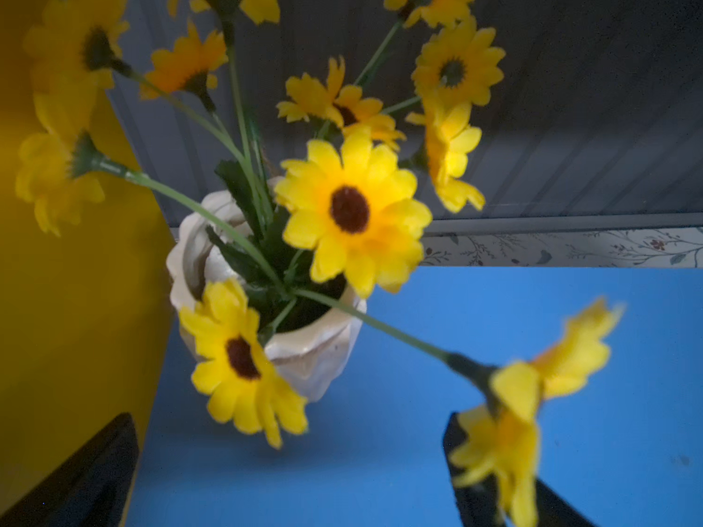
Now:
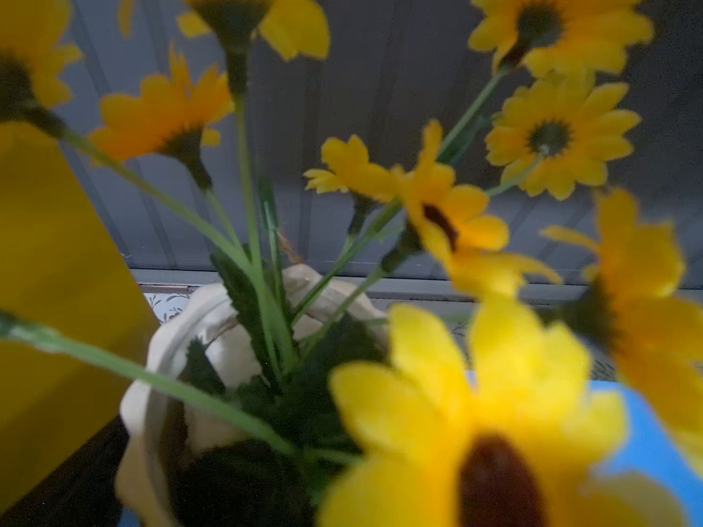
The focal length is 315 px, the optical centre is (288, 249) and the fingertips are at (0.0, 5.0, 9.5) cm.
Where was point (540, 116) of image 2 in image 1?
[445, 56]
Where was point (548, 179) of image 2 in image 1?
[454, 103]
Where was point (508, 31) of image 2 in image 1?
out of view
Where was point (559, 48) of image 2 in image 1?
[432, 6]
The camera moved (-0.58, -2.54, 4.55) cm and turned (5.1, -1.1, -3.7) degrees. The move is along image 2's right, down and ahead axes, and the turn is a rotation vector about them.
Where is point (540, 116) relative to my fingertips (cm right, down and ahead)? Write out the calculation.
Match in image 1: (445, 56)
Lens distortion: small
With the camera's turn undone = (445, 56) rotated by (-5.1, 1.1, 3.7) degrees = (456, 101)
Parallax in x = 456 − 540 = -84 px
Pixels from centre = 456 − 288 = 168 px
Depth = (focal length × move right − pixels from centre × move ahead) ÷ parallax = (315 × (-0.58) − 168 × 4.55) ÷ (-84) = (-182.7 − 764.4) ÷ (-84) = -947.1 ÷ (-84) = 11.3 cm
Right of the camera ≈ 9.1 cm
Down from the camera ≈ -4.5 cm
Offset = (right, down, depth) − fingertips = (9.1, -4.5, 11.3) − (0.0, 5.0, 9.5) = (9.1, -9.5, 1.8) cm
If I closed now, would that point be between the fingertips? no
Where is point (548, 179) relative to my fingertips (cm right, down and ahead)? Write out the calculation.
Match in image 1: (454, 103)
Lens distortion: small
With the camera's turn undone = (454, 103) rotated by (-5.1, 1.1, 3.7) degrees = (464, 145)
Parallax in x = 464 − 548 = -84 px
Pixels from centre = 464 − 288 = 176 px
Depth = (focal length × move right − pixels from centre × move ahead) ÷ parallax = (315 × (-0.58) − 176 × 4.55) ÷ (-84) = (-182.7 − 800.8) ÷ (-84) = -983.5 ÷ (-84) = 11.7 cm
Right of the camera ≈ 9.7 cm
Down from the camera ≈ -2.4 cm
Offset = (right, down, depth) − fingertips = (9.7, -2.4, 11.7) − (0.0, 5.0, 9.5) = (9.7, -7.4, 2.2) cm
If I closed now, would that point be between the fingertips? no
